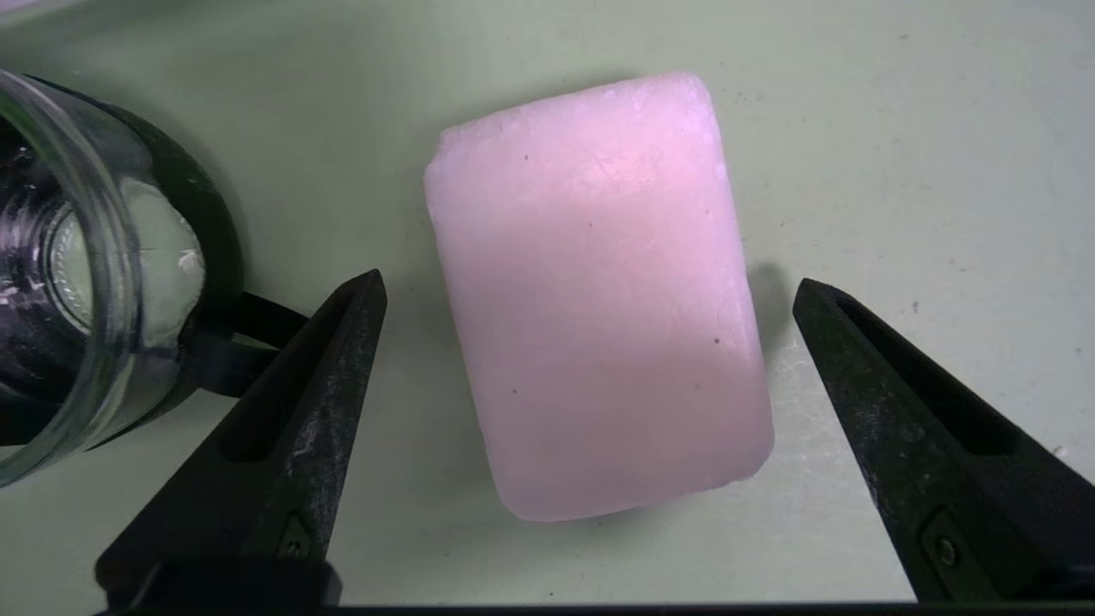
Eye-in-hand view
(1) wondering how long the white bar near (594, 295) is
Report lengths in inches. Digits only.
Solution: 3.3
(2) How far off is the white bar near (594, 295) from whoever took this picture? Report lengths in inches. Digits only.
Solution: 4.2
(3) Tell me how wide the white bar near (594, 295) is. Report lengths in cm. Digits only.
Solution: 5.8
